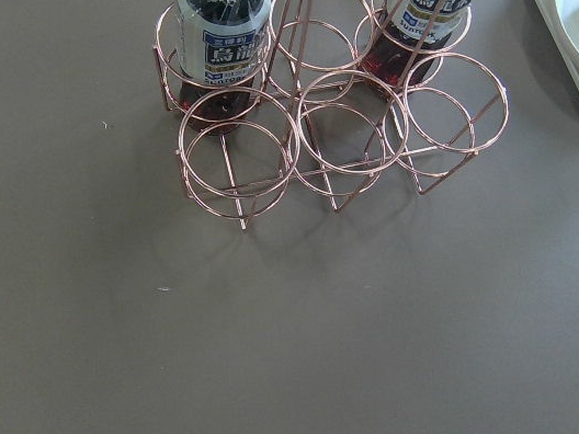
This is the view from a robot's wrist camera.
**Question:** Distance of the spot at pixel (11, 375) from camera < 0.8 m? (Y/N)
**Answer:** Y

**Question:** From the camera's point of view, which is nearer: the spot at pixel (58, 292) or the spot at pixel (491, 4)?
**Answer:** spot at pixel (58, 292)

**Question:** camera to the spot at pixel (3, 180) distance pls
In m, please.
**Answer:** 0.45

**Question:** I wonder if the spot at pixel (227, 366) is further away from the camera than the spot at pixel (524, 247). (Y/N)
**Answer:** N

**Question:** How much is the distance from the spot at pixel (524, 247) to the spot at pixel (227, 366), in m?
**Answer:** 0.31

